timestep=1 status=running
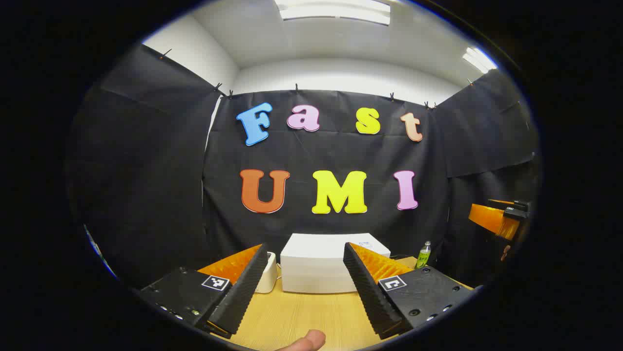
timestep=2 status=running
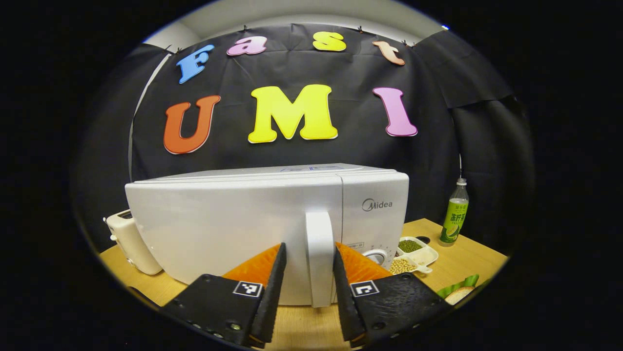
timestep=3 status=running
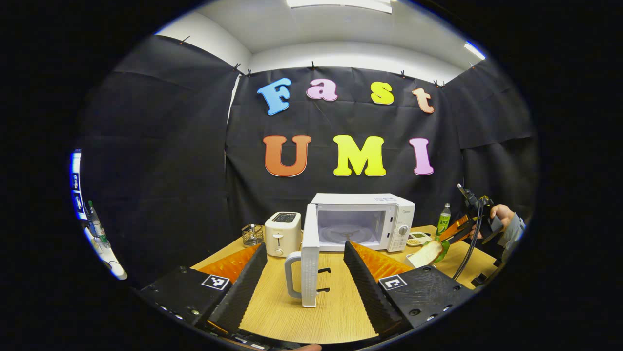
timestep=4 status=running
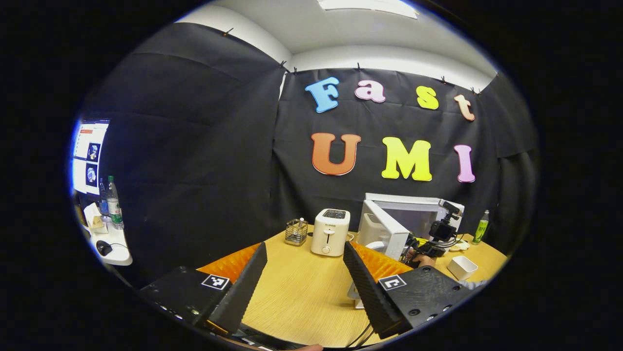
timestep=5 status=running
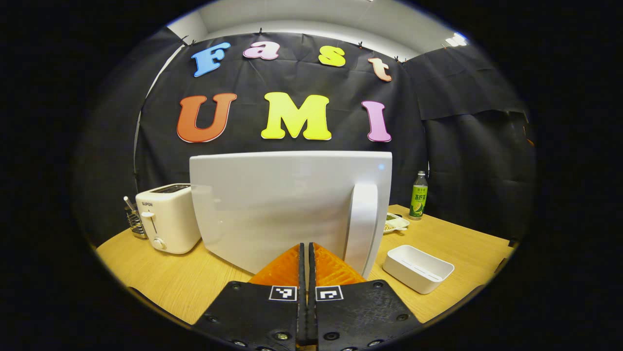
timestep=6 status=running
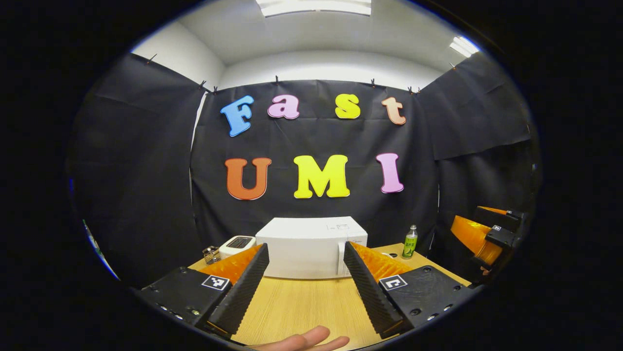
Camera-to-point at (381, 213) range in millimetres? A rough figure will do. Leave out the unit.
897
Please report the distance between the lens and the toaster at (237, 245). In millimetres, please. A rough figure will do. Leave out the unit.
508
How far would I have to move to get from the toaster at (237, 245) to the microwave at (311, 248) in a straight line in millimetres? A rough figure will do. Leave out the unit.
300
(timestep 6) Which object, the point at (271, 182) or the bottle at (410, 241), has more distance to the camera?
point at (271, 182)
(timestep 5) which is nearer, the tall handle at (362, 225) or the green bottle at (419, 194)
tall handle
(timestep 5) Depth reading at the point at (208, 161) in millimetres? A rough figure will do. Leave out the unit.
191
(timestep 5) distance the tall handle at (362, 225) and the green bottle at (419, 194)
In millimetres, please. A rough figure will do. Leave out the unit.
482
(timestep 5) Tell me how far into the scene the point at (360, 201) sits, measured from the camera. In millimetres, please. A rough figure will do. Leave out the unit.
124
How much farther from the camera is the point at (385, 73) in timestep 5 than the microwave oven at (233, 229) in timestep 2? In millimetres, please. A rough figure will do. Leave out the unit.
648
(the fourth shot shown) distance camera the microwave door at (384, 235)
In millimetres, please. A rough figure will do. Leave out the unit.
199
